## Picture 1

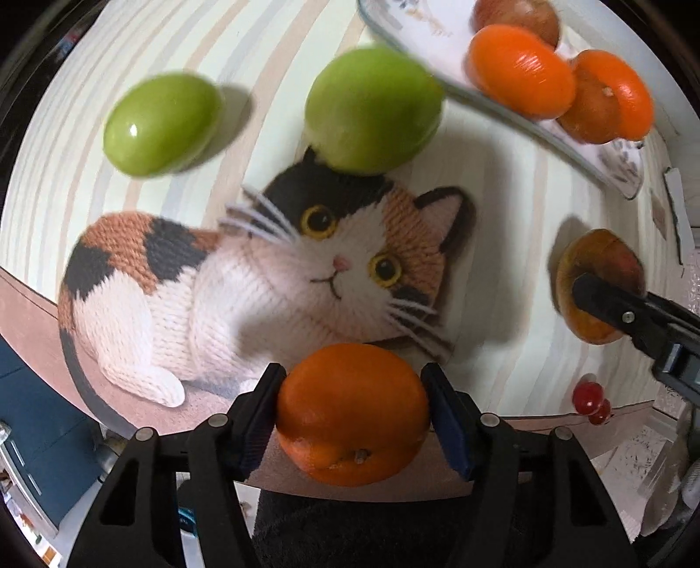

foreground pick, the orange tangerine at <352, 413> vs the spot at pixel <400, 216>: the orange tangerine at <352, 413>
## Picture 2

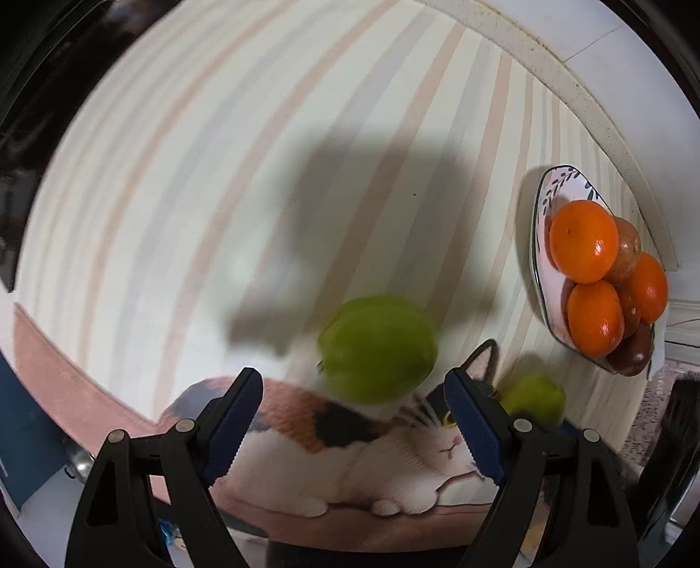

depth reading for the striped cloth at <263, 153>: 5.7 inches
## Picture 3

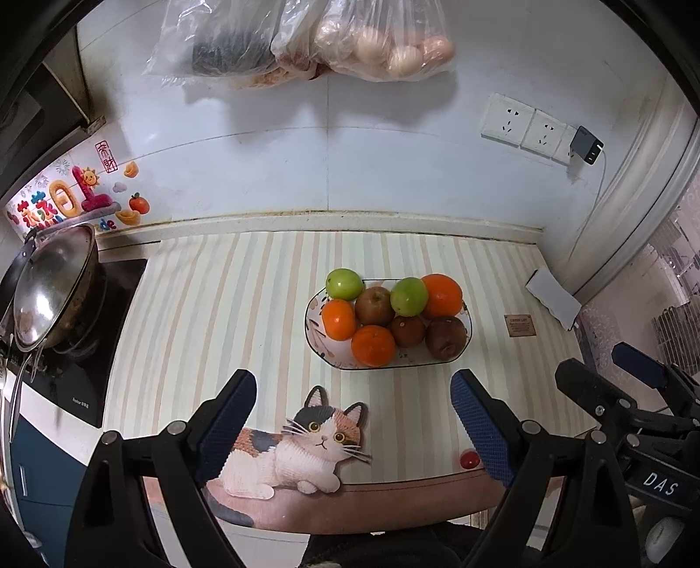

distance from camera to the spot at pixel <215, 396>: 14.5 inches
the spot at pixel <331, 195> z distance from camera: 19.8 inches
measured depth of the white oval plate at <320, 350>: 15.7 inches
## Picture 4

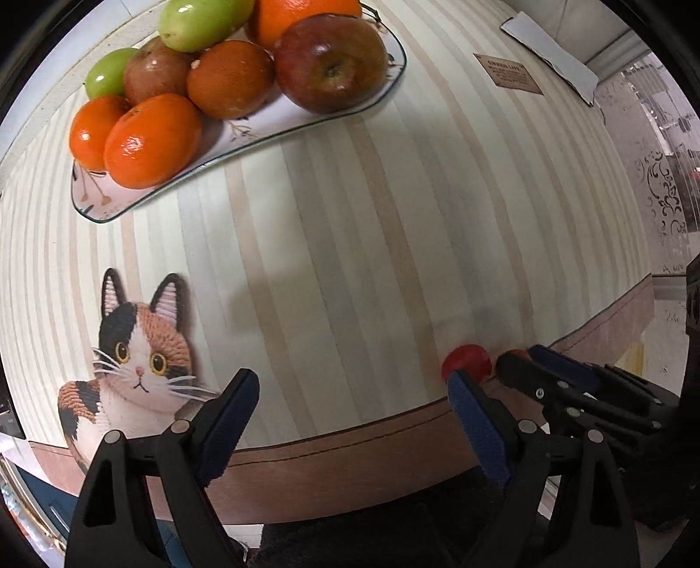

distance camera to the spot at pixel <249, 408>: 3.9 inches
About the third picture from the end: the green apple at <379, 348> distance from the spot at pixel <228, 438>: 2.8 inches
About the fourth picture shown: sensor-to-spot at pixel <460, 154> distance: 6.3 inches
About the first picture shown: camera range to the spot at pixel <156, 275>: 4.6 inches
